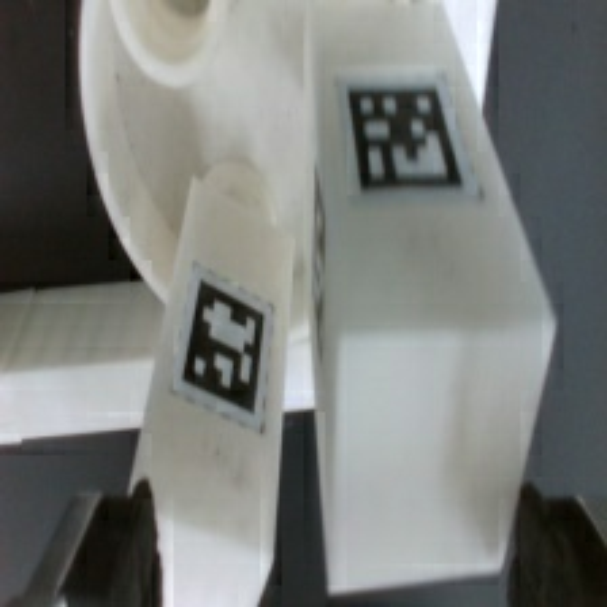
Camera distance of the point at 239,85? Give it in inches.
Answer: Its depth is about 5.9 inches.
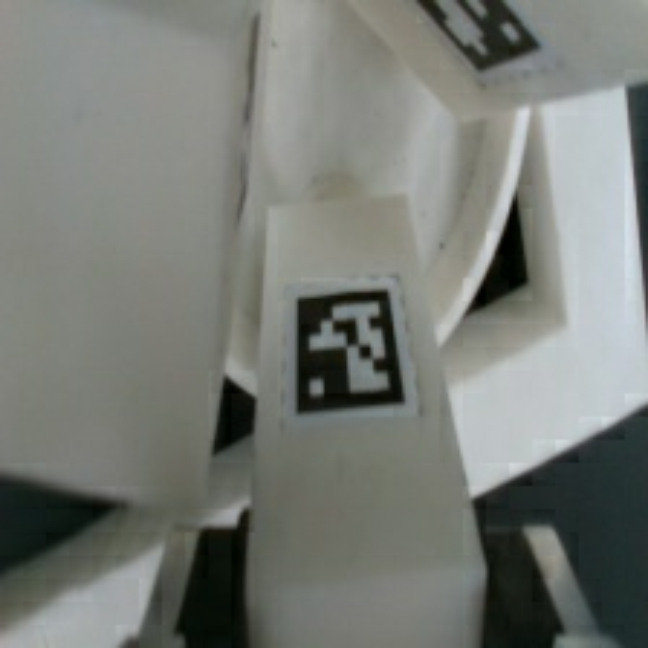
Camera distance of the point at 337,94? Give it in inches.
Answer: Its depth is about 5.3 inches.
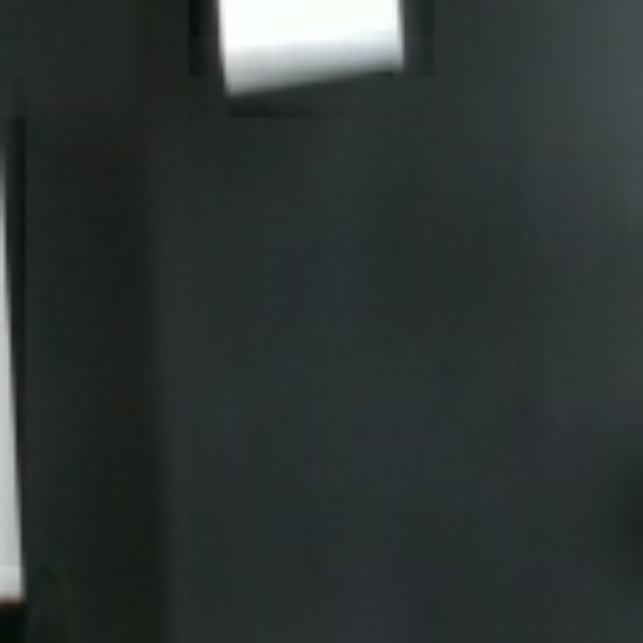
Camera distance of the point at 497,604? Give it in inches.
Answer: Its depth is about 7.6 inches.
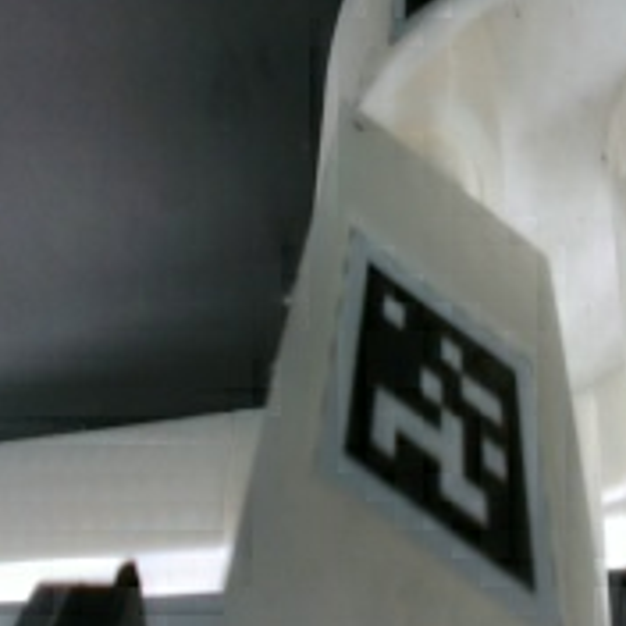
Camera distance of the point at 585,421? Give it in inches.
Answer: Its depth is about 5.9 inches.
